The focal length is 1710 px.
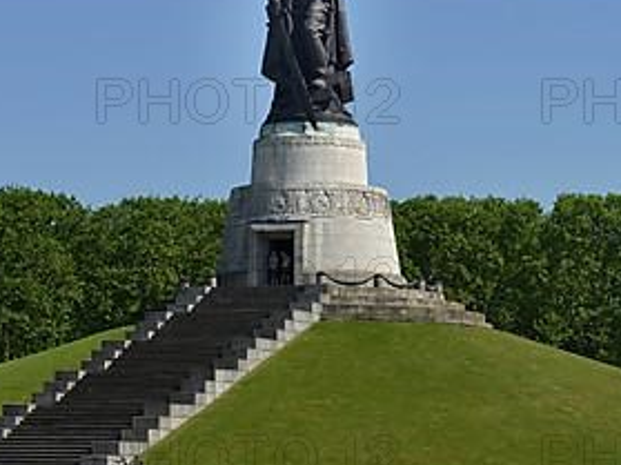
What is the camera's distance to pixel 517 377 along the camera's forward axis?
54345 mm

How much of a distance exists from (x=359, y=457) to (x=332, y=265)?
15.5 metres

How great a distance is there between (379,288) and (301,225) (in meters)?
3.60

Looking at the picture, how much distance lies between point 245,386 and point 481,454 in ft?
28.5

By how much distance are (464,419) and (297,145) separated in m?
15.9

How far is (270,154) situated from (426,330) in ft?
30.0

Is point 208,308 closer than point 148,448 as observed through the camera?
No

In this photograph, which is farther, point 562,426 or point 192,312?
point 192,312

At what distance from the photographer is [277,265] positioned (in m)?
62.2

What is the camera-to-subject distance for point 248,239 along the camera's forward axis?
62.4m

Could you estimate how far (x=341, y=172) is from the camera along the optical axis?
6227 centimetres

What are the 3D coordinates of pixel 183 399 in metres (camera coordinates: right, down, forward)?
(-3.72, 4.89, 50.44)

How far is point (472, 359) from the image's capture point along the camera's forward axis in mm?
55548

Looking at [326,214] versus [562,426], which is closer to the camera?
[562,426]

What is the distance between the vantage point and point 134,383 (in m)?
52.5

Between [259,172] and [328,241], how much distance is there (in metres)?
3.93

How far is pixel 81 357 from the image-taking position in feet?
203

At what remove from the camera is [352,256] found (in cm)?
6140

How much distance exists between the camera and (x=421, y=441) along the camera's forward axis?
4746 centimetres

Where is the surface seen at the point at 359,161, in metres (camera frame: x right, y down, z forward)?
(1.80, -2.62, 63.00)

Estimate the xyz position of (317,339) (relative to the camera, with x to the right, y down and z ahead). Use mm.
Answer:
(219, 3500, 56346)
